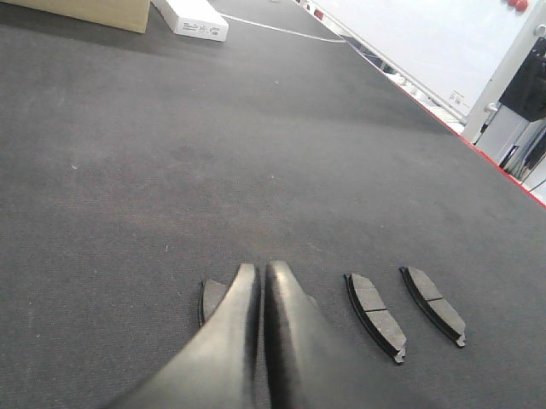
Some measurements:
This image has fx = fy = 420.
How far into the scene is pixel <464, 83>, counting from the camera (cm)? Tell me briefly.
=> Measured from the camera, pixel <464, 83> is 114.6 centimetres away.
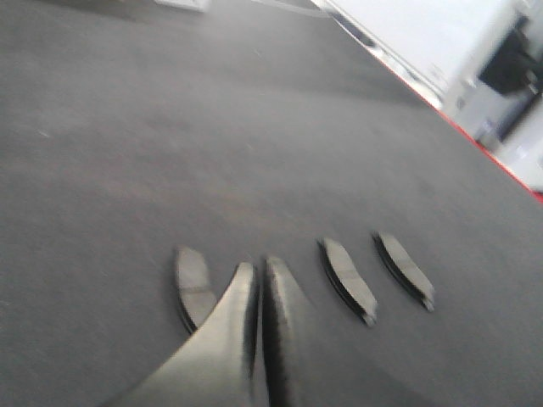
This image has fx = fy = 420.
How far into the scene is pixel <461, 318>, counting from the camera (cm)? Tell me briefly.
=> Measured from the camera, pixel <461, 318> is 50.6 centimetres away.
